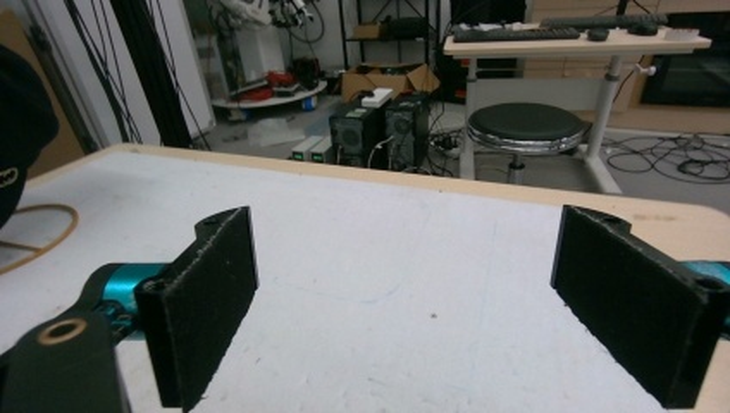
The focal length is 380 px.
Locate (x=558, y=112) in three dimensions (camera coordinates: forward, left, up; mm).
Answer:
(1111, -579, 279)

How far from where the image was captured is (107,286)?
0.239ft

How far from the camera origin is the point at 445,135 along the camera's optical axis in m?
2.192

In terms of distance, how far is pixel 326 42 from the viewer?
346.1cm

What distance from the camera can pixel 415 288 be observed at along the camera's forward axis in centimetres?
32.2

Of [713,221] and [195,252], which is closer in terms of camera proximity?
[195,252]

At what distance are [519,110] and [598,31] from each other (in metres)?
0.482

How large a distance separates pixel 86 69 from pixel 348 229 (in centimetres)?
194.3

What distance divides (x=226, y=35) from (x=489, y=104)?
233.5 centimetres

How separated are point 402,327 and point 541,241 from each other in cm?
17.1

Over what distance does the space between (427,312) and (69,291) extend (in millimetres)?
335

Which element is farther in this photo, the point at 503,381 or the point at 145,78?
the point at 145,78

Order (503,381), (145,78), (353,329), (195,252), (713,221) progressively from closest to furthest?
(195,252)
(503,381)
(353,329)
(713,221)
(145,78)

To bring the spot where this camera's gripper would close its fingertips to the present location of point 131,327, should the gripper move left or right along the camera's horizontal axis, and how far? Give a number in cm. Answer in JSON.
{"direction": "left", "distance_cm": 5.2}

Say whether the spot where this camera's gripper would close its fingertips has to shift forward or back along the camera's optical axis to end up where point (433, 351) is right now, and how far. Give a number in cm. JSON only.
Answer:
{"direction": "forward", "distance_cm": 15.4}

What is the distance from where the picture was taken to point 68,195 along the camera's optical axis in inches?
21.09

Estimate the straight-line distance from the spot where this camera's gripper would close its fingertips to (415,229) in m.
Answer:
0.286

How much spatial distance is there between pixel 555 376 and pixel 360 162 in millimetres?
1546

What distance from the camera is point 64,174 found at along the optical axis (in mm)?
604

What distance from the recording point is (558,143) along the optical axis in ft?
3.256

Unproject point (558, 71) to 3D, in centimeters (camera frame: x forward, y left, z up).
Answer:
(218.8, -114.2, 79.2)

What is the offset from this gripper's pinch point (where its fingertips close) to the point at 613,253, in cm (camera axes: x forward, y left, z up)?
(-3.3, -4.4, -0.4)

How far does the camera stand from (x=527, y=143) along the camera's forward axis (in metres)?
0.991

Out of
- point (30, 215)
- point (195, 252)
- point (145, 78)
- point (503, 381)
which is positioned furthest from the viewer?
point (145, 78)

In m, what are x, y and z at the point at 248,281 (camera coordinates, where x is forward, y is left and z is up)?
(0.095, 0.029, -0.019)

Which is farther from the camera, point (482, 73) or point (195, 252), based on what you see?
point (482, 73)

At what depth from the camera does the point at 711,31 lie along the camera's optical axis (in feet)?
5.944
